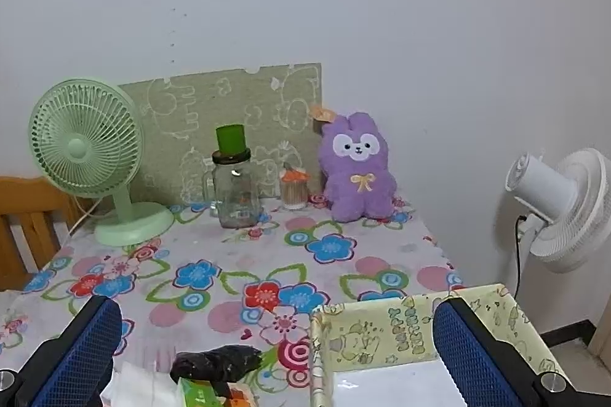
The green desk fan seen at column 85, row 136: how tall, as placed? I'd say 30.0 cm.
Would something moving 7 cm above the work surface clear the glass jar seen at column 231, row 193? No.
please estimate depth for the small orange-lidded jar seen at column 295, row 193 Somewhere near 75.2 cm.
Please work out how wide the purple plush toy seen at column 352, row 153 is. About 12.3 cm, judging by the image.
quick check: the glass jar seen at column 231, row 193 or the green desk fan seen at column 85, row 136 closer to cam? The green desk fan, I think.
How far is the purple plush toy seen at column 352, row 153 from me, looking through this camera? I'd say 69.7 cm.
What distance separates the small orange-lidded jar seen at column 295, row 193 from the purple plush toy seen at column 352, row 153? They're about 14.2 cm apart.
